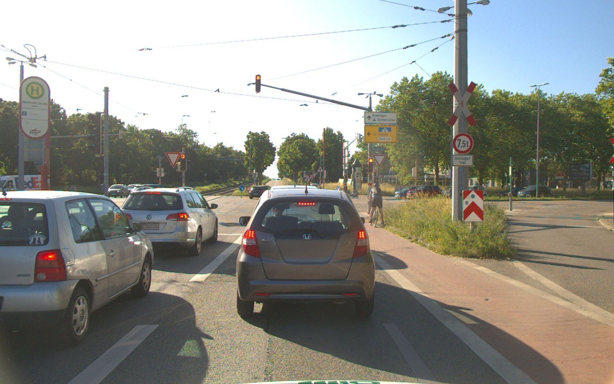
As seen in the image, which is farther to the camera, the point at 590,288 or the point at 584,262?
the point at 584,262

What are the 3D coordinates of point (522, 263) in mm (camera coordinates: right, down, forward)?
(4578, 1537, 11223)

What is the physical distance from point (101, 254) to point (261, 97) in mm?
18306

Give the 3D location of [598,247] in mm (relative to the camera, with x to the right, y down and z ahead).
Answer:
(8079, 1565, 14544)

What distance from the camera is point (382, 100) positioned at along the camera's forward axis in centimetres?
7901

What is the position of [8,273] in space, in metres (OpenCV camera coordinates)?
(-2.74, 0.73, 4.67)

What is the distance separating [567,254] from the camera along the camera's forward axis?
12794 millimetres

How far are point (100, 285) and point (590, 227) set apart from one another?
21061 millimetres

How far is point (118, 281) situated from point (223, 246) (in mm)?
7760

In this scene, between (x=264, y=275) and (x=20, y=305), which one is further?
(x=264, y=275)

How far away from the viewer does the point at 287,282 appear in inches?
229

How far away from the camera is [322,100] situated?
94.9ft

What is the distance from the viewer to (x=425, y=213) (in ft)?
59.9

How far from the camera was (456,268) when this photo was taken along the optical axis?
1029 centimetres

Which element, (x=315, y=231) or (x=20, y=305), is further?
(x=315, y=231)

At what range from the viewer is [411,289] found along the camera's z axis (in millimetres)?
8152

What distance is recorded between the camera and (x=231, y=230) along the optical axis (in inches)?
733

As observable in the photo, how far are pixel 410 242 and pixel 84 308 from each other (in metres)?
11.3

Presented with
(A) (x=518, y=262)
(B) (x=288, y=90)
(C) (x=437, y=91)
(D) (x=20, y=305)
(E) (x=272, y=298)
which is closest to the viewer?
(D) (x=20, y=305)

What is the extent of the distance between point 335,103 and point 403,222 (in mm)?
13239

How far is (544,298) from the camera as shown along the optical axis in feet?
24.6

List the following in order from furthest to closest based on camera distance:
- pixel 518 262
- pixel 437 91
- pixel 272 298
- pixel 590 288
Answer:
1. pixel 437 91
2. pixel 518 262
3. pixel 590 288
4. pixel 272 298

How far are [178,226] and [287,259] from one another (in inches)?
229
